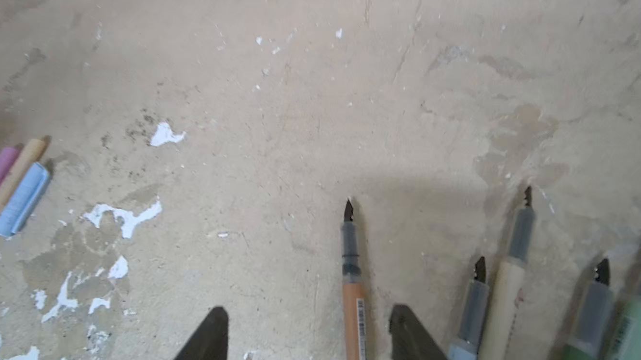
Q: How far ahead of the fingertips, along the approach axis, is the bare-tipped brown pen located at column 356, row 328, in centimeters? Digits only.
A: 4.9
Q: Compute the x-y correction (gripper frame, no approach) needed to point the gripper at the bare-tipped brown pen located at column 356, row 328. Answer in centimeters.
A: 2.8 to the right; 7.2 down
